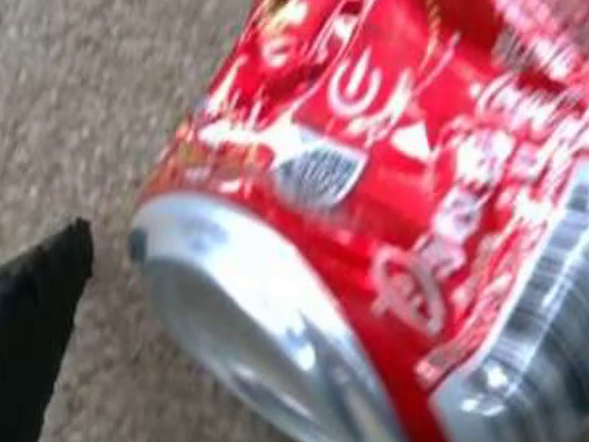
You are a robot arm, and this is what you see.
viewer distance to the spot at (x=472, y=323) = 8.0 cm
more distant of the crushed red can near (x=433, y=168) / the spot at (x=102, y=57) = the spot at (x=102, y=57)
sensor-to-spot at (x=54, y=238) distance = 11.3 cm
